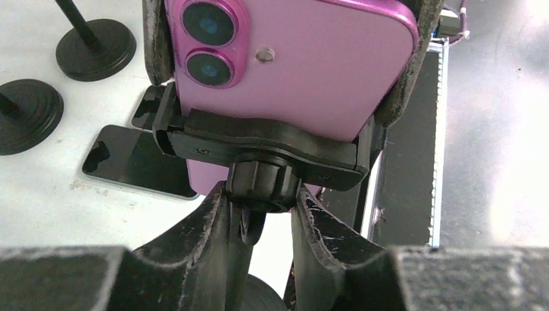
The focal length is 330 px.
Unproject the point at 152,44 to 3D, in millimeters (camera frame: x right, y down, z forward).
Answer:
(-36, -33, 95)

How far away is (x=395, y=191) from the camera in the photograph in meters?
0.364

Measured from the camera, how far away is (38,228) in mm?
356

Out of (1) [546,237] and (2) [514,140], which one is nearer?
(1) [546,237]

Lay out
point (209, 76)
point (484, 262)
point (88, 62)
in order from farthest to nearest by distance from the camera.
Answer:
point (88, 62) > point (209, 76) > point (484, 262)

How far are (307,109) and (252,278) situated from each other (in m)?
0.253

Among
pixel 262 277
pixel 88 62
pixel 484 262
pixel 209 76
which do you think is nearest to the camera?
pixel 484 262

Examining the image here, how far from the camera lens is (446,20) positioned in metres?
0.483

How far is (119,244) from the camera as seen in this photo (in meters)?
0.349

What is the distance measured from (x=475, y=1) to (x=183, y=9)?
0.578 metres

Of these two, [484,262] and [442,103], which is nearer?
[484,262]

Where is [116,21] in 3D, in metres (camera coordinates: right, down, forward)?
(-0.241, -0.204, 0.484)

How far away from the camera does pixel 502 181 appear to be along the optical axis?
36.8 cm

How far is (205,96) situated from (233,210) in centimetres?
4.1

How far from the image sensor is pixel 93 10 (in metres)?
0.516

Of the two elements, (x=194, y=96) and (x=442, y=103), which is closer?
(x=194, y=96)

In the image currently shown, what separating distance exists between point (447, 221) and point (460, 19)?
1.049ft

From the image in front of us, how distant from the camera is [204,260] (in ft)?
0.221

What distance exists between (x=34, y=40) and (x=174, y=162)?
331 mm

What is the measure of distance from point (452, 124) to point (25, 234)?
513 mm

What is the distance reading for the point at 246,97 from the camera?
0.110 metres

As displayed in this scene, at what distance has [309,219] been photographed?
0.098 metres

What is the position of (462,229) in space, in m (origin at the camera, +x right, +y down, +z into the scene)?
(0.197, 0.078, 0.344)
